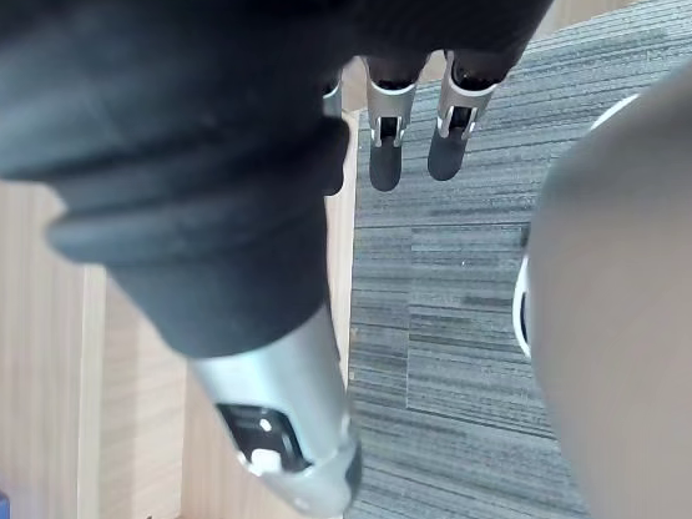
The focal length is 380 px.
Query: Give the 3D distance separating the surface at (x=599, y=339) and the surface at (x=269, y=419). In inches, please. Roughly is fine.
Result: 4in.
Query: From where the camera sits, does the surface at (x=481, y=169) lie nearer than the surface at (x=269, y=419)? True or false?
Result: False.
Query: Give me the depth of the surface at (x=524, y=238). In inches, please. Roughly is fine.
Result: 23in.
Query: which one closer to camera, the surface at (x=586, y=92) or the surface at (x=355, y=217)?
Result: The surface at (x=586, y=92).
